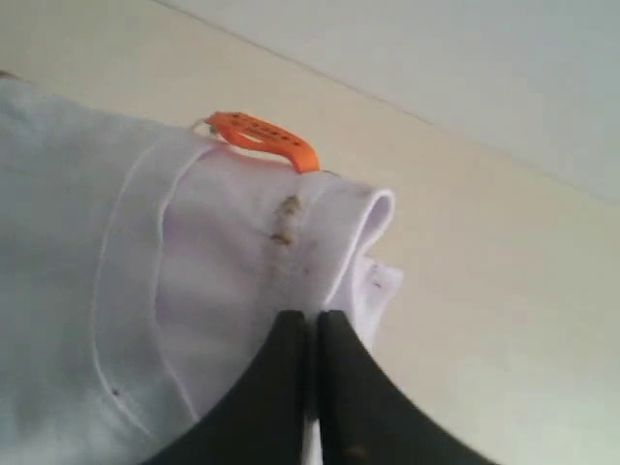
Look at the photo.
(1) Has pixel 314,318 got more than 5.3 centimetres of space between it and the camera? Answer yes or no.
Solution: Yes.
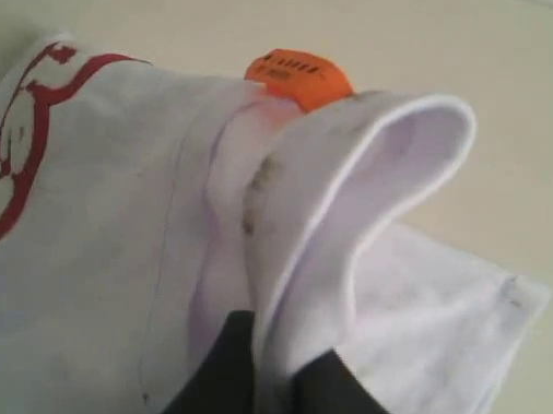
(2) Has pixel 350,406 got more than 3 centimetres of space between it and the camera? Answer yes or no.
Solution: Yes.
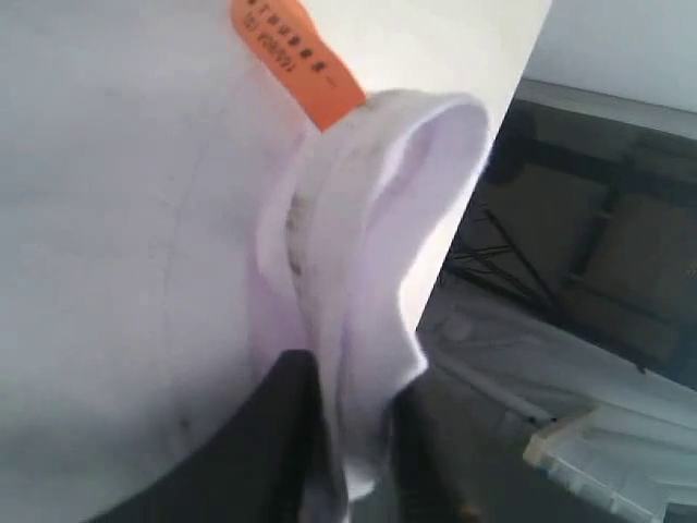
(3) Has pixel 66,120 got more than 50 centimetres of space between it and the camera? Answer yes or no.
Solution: No.
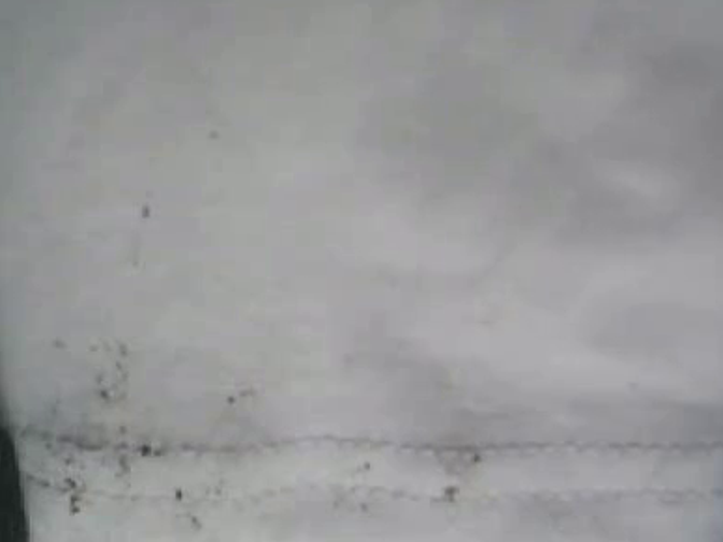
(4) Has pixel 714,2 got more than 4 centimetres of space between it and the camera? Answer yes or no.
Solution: Yes.
